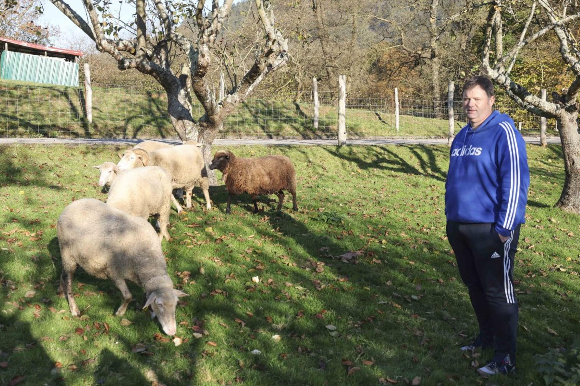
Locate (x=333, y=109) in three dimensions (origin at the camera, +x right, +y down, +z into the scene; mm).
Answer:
(2520, -4840, 27585)

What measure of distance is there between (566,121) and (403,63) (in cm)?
1830

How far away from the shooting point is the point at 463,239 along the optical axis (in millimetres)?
4491

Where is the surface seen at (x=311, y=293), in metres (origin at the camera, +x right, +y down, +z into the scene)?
(0.29, 1.36, 6.47)

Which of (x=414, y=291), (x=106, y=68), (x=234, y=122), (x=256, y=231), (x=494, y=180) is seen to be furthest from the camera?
(x=106, y=68)

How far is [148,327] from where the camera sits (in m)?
5.21

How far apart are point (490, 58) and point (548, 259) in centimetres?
1771

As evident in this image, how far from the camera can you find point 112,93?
2166 cm

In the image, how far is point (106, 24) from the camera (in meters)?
9.72

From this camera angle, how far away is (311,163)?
16549 mm

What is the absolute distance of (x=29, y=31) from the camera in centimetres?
829

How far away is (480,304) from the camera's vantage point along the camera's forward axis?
4.80 meters

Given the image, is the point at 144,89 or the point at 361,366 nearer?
the point at 361,366

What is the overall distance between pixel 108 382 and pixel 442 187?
42.0 feet

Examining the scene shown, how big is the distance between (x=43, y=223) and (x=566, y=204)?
12.3m

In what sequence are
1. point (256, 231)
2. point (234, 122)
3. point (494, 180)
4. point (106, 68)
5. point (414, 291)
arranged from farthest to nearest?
point (106, 68) → point (234, 122) → point (256, 231) → point (414, 291) → point (494, 180)

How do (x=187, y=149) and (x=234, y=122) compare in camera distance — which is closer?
(x=187, y=149)

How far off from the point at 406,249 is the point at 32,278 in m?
6.00

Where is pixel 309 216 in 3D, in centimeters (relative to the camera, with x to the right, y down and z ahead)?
(41, 51, 1027)

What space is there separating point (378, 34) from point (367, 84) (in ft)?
18.8

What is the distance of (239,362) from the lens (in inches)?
184

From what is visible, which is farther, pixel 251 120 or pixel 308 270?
pixel 251 120

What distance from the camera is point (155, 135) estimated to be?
19.0 metres
